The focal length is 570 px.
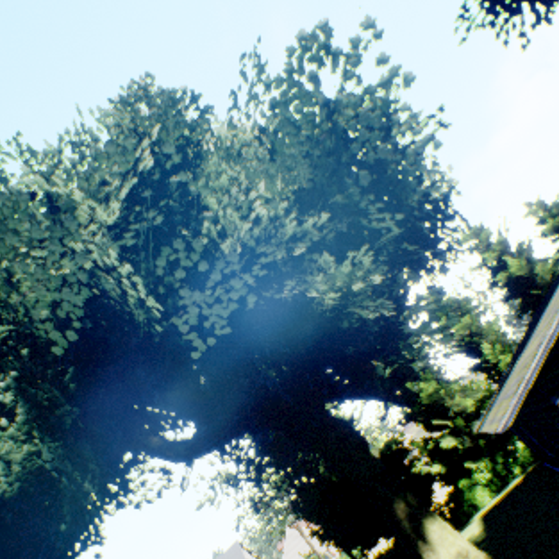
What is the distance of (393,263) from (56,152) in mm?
15724

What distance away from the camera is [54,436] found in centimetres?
1758

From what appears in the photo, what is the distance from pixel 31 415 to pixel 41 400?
0.96 meters

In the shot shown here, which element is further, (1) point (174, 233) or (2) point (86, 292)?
(1) point (174, 233)

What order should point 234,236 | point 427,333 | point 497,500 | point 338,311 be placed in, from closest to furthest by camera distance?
point 234,236 < point 338,311 < point 427,333 < point 497,500

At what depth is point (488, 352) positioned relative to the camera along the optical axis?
3866cm

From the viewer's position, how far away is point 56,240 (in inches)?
459

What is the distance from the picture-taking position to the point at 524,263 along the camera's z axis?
40.8 metres

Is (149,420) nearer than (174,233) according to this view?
No

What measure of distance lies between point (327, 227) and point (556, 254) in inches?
1049

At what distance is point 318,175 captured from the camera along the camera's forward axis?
810 inches

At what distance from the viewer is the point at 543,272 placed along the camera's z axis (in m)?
40.6

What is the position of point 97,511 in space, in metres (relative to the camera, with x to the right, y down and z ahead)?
(-5.77, 7.32, 16.70)

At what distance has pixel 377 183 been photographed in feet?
77.3

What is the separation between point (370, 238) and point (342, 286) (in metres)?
5.46

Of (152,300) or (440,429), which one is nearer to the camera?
(152,300)

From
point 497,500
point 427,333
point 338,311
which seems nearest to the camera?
point 338,311

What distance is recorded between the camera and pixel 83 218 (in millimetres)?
15356

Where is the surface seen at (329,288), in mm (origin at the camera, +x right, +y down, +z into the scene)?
(1438, 368, 17916)

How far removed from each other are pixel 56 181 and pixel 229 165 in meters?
5.02

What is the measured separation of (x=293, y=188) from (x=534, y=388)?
8432 millimetres

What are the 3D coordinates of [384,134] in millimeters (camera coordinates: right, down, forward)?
(3772, -5229, 22940)

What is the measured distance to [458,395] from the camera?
38.0 meters
